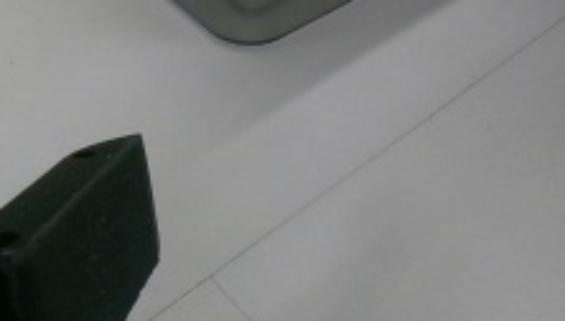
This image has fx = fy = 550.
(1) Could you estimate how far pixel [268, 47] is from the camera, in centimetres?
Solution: 23.7
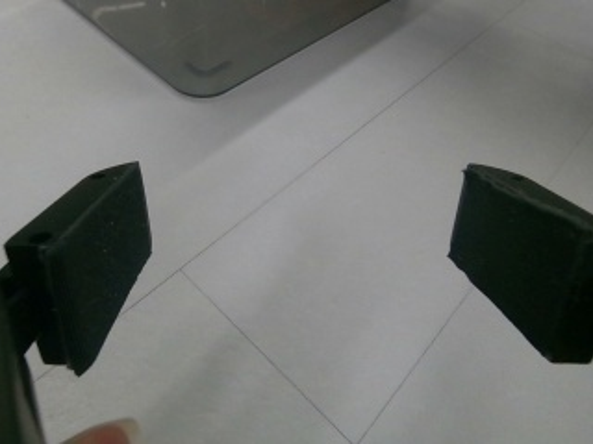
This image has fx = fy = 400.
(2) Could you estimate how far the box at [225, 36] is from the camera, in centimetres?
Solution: 25.4
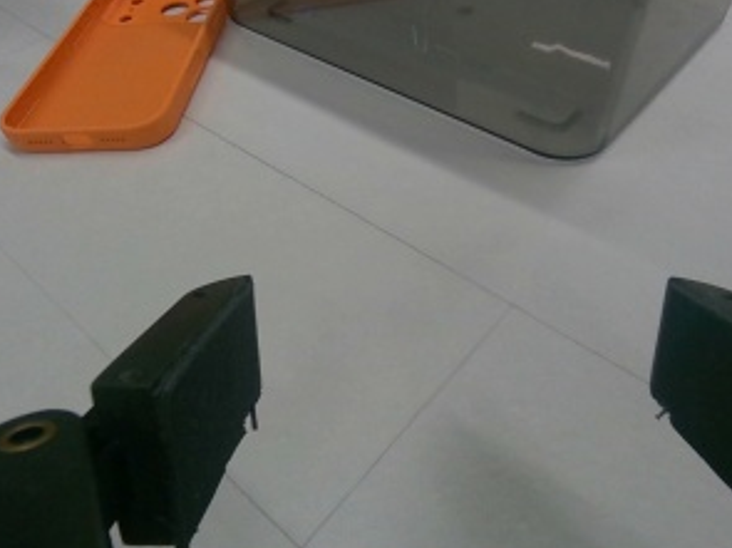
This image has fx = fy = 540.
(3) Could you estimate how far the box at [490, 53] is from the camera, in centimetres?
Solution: 19.7
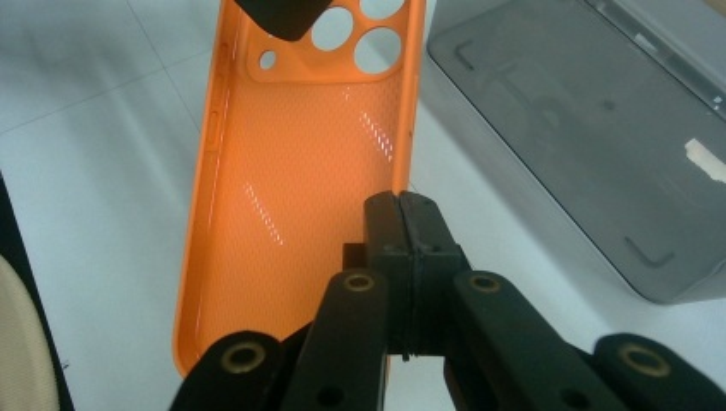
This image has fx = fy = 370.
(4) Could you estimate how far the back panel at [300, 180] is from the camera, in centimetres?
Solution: 11.7
